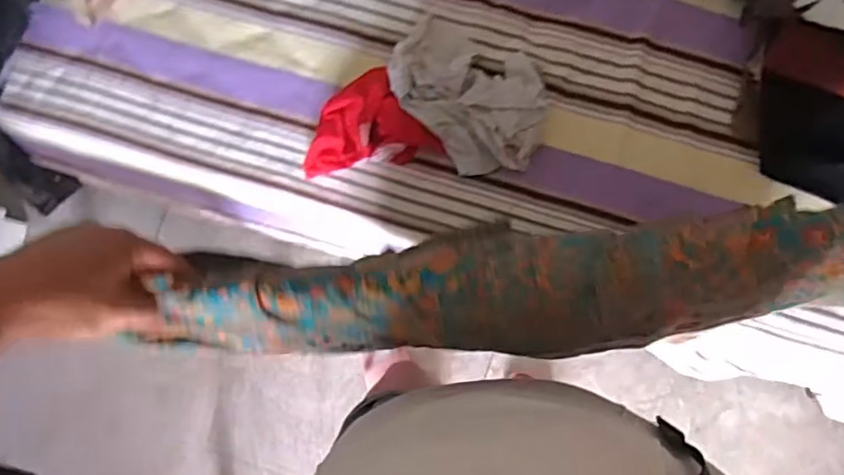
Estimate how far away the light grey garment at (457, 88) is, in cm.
91.8
